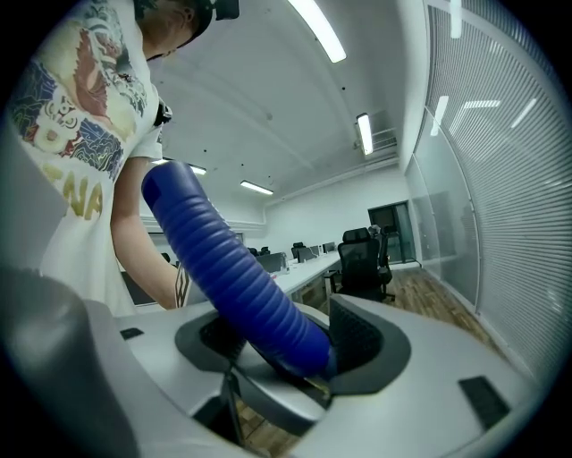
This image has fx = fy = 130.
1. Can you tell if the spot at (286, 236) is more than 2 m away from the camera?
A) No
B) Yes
B
